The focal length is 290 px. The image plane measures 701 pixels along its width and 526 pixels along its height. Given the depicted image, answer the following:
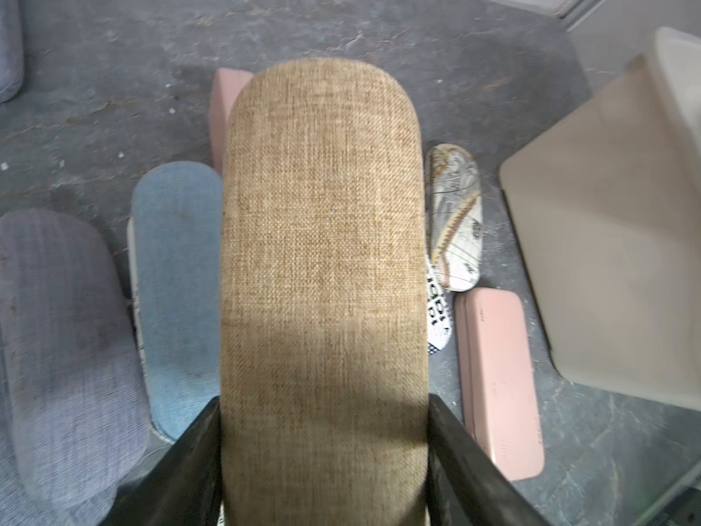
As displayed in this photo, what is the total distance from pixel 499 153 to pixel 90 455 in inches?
19.59

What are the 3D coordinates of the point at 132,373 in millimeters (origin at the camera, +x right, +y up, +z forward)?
(-136, -64, 174)

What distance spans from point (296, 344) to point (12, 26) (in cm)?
32.3

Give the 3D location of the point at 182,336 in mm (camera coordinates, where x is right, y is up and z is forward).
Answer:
(-100, -40, 167)

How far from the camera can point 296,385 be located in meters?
0.079

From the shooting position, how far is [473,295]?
1.017 ft

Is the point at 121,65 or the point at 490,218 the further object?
the point at 490,218

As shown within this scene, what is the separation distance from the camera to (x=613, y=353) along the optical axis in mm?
298

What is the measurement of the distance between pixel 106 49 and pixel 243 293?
30.4 cm

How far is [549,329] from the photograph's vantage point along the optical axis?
1.191 ft

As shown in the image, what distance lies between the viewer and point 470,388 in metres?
0.301

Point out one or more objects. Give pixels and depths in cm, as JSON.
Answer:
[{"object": "tan woven case", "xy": [323, 251], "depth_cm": 8.0}]

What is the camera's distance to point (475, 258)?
0.314 metres

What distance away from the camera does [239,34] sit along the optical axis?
0.955 ft

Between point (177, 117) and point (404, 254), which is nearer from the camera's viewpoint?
point (404, 254)

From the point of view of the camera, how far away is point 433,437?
8.8 centimetres

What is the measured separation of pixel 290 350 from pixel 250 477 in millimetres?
35

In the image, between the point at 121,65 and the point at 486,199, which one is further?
the point at 486,199
